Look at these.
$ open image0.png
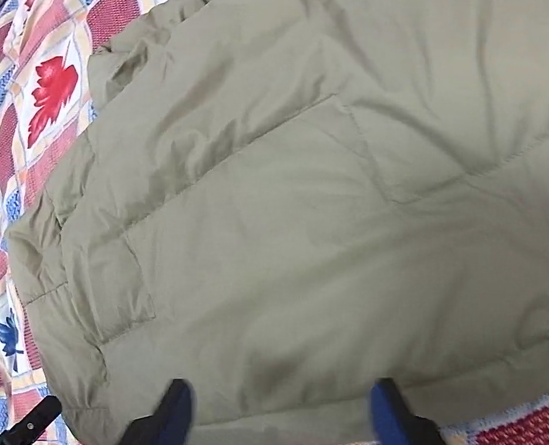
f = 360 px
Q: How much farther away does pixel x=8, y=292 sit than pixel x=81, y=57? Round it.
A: about 3 in
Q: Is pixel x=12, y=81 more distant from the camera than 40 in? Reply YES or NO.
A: NO
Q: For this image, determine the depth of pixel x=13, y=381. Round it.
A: about 19 in
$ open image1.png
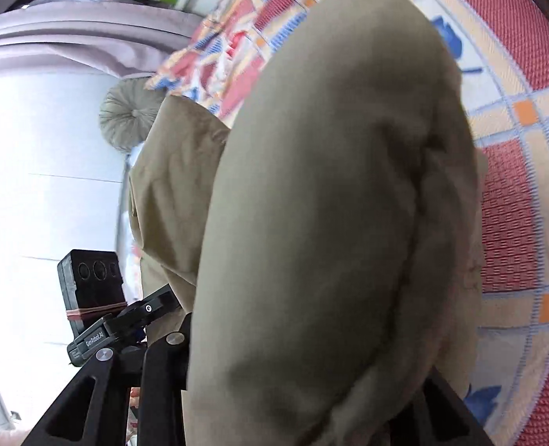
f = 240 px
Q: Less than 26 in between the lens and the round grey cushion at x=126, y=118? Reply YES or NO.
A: NO
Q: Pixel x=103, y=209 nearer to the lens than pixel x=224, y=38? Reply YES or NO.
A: NO
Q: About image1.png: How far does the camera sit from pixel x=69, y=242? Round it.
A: about 30 in
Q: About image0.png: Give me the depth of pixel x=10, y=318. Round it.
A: about 19 in
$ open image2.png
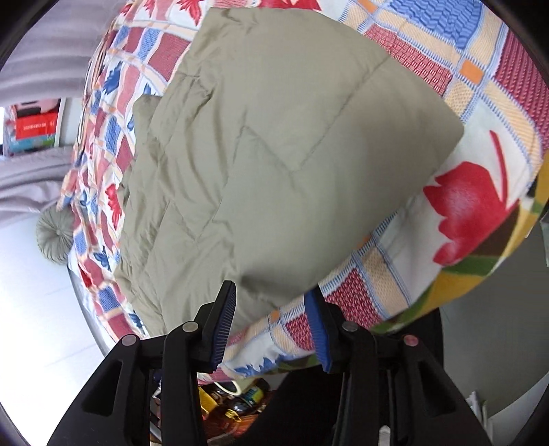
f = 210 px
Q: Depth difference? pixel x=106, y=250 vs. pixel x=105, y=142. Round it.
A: about 6 in
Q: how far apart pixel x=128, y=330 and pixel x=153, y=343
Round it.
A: about 32 in
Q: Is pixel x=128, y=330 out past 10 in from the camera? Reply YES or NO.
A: YES
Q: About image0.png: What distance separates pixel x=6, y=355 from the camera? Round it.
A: about 19 in
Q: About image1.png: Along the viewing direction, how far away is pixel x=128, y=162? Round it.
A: about 36 in
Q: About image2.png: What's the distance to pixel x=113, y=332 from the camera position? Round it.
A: about 24 in
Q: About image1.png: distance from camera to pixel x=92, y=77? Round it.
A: about 31 in
